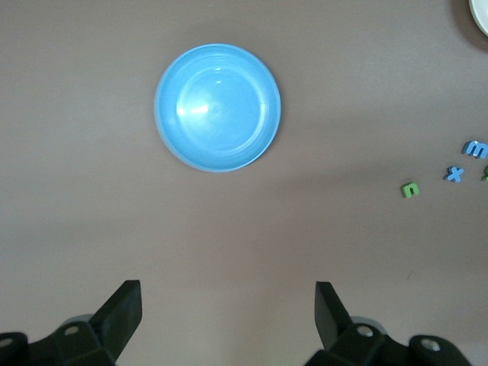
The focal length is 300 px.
(1) Would the gripper have to move left or right to meet the blue plate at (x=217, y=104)? Answer in a sentence.
Solution: From the hand's current position, the blue plate is to the left.
(2) The blue plate is how far from the camera? Roughly is fine. Answer in a sentence.
Solution: The range from the camera to the blue plate is 49 cm.
